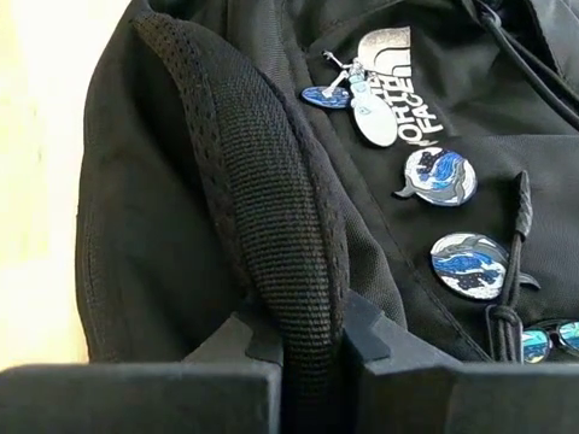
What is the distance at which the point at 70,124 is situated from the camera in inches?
7.72

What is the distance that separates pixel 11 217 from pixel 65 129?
54 millimetres

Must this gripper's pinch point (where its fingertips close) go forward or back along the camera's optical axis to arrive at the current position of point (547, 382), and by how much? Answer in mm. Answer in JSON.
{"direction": "back", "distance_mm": 74}

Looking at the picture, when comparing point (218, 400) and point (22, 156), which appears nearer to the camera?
point (218, 400)

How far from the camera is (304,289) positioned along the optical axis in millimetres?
72

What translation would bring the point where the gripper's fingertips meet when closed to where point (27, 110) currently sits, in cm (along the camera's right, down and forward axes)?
(-13.7, -7.4, 7.9)

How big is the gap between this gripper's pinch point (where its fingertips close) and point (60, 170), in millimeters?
145

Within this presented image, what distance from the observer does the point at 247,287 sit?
78 mm

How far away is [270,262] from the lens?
0.074 m

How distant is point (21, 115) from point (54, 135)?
0.062 ft

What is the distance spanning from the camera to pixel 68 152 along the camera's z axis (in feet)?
0.625

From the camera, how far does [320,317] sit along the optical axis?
2.77 inches

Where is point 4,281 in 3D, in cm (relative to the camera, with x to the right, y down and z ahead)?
(-12.3, 2.8, 15.8)

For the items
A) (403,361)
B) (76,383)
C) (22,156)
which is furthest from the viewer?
(22,156)

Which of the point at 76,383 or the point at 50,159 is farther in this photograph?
the point at 50,159

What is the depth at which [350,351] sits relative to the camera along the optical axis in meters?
0.065

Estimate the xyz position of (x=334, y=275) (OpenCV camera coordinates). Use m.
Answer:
(0.008, 0.011, 0.074)

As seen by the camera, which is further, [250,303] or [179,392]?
[250,303]

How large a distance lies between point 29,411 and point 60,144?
0.191 metres

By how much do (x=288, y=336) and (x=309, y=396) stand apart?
0.012m

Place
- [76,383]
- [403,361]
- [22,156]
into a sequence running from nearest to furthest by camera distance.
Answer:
[76,383] < [403,361] < [22,156]

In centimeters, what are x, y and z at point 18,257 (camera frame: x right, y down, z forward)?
(-12.1, 1.8, 16.3)

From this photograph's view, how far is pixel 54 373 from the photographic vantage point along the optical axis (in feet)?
0.107

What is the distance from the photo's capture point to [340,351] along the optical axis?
0.069 metres

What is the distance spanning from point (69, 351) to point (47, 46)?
166mm

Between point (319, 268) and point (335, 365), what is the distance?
0.68 inches

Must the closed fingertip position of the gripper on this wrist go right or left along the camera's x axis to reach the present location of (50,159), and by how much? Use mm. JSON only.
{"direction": "left", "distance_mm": 122}
